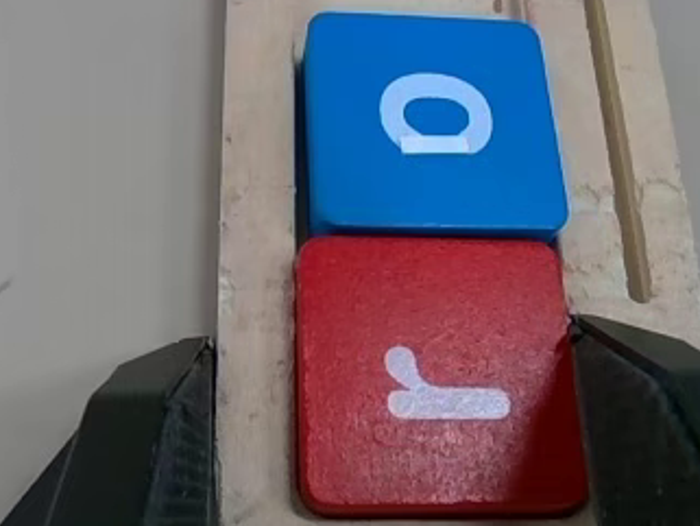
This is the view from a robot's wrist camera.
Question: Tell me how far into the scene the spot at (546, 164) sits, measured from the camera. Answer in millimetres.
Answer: It's 115 mm away.

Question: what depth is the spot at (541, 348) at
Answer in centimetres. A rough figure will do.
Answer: About 10 cm.

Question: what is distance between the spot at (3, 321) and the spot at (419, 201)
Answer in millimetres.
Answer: That's roughly 52 mm.

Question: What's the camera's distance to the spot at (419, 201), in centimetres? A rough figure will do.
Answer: 11 cm.

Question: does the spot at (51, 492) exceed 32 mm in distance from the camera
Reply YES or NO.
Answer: YES

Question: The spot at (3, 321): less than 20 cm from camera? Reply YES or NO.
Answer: YES

